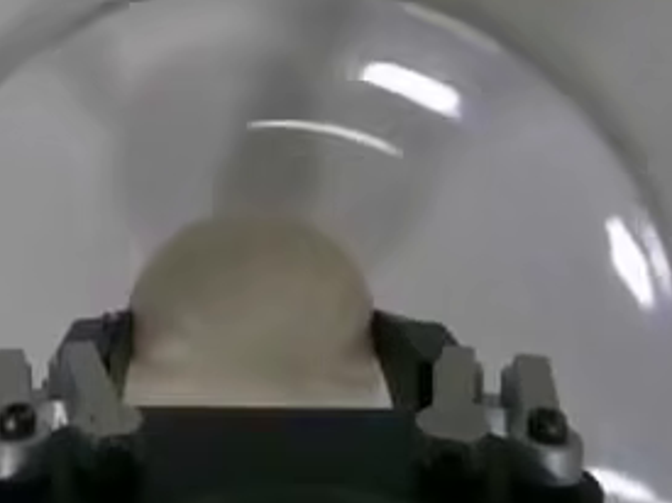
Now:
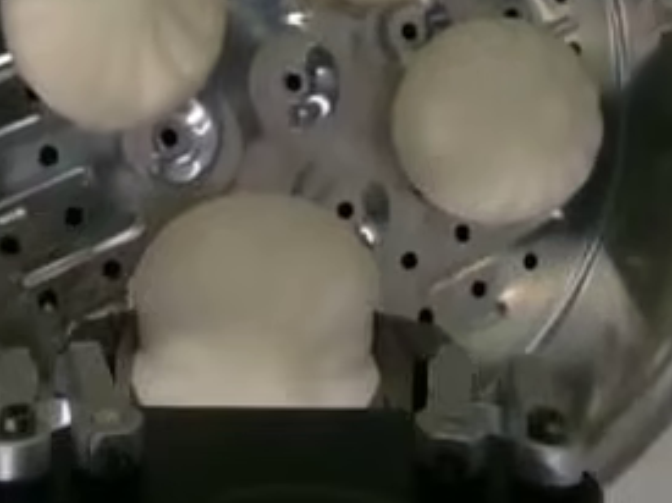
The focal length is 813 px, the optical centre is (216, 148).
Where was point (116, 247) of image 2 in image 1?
out of view
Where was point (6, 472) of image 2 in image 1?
on the gripper
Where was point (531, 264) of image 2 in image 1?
out of view
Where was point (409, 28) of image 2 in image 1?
out of view
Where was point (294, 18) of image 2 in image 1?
out of view
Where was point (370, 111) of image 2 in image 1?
out of view
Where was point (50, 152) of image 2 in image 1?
out of view
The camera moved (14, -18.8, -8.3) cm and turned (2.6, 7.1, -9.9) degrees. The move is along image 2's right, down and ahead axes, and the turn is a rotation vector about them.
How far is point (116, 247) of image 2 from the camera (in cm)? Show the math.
In image 1: out of view, so can't triangulate
Depth: about 28.6 cm
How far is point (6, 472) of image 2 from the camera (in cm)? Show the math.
In image 1: it moves with the camera, so can't triangulate
Depth: about 14.2 cm
